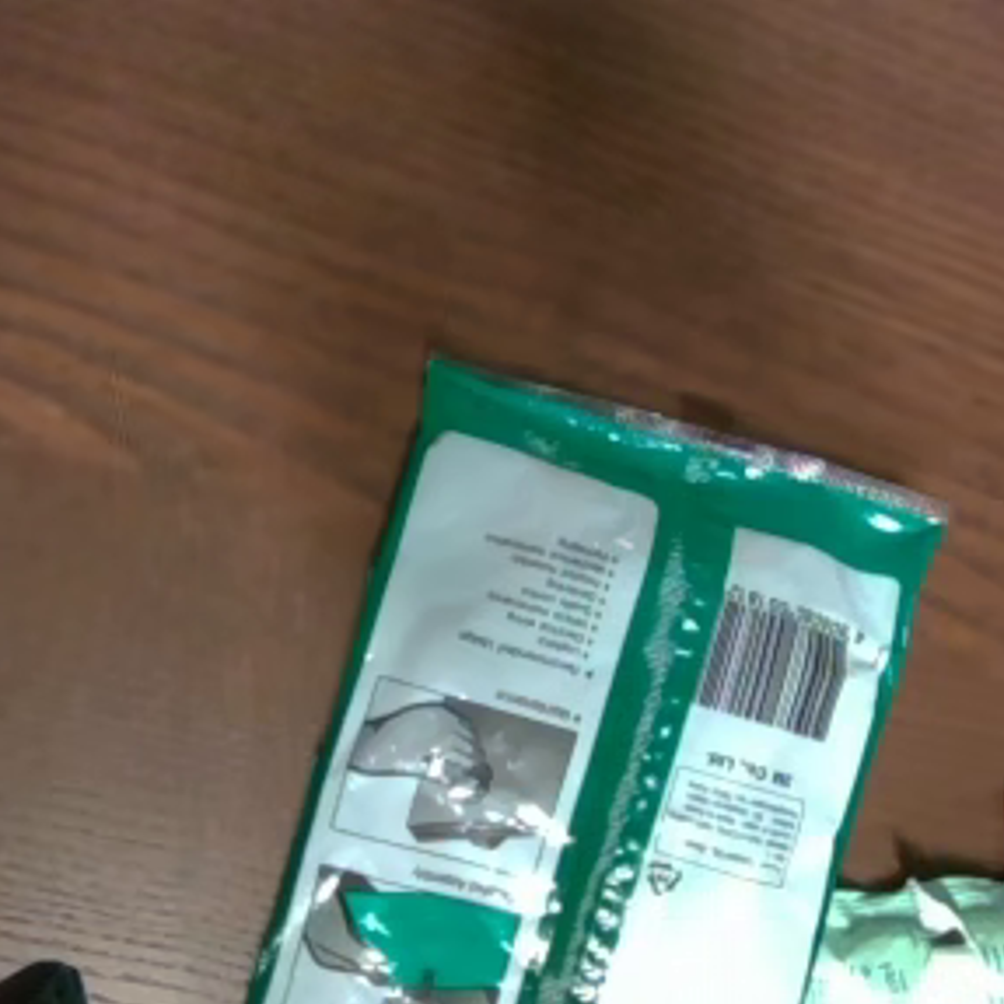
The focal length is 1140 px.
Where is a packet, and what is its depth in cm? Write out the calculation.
Location: (592, 869)
Opposite edges: (309, 803), (817, 946)
Apparent span = sqrt((817 - 309)**2 + (946 - 803)**2) = 528 px
Real span ~ 13.3 cm
Depth = focal length * real span / apparent span = 1140 * 13.3 / 528 = 28.7 cm
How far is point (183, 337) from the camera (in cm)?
28.5
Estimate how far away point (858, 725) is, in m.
0.29
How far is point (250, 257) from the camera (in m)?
0.29
